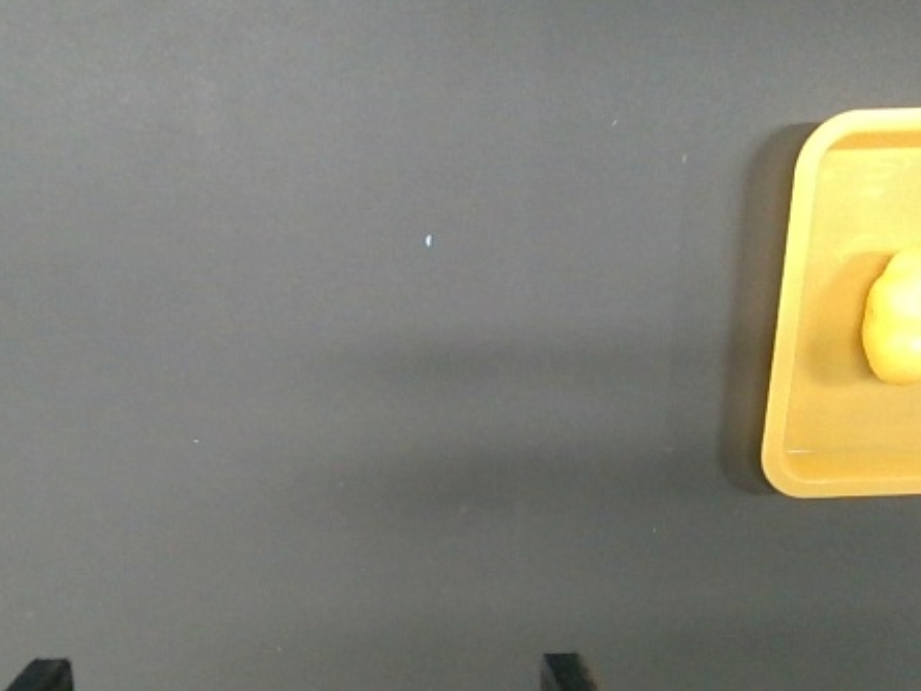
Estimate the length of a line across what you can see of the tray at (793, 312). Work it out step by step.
True size ≈ 26.8 cm
Edges: (888, 111), (888, 494)
Size in pixels = 494 − 111 = 383 px
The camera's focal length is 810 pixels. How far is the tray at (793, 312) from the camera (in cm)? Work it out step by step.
Depth = focal length × true size ÷ size in pixels = 810 × 26.8 ÷ 383 = 56.7 cm
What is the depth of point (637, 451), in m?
0.597
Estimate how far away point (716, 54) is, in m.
0.518
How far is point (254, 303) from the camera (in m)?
0.561
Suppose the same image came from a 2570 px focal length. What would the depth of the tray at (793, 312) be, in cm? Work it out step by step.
Depth = focal length × true size ÷ size in pixels = 2570 × 26.8 ÷ 383 = 179.8 cm
